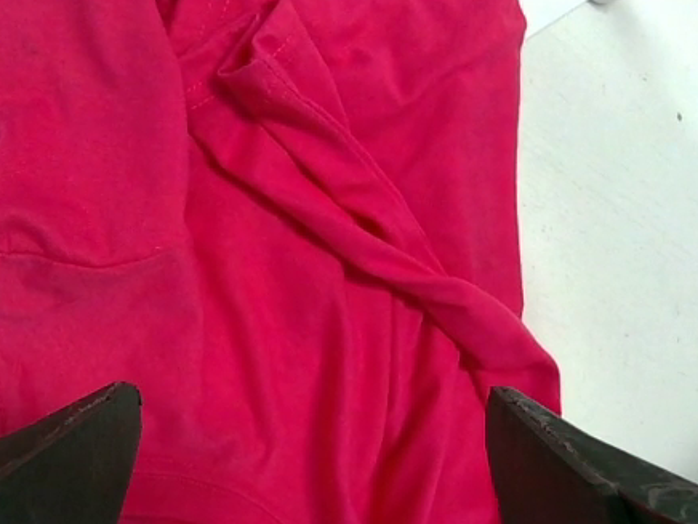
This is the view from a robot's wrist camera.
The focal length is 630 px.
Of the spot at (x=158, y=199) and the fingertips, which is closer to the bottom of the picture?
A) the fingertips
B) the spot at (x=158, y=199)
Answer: A
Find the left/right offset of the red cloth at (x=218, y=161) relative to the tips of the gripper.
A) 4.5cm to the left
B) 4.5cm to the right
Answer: A
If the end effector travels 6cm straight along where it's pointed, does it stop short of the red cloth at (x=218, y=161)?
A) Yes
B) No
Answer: A
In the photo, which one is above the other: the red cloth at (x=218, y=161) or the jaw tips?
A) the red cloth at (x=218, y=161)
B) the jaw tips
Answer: A
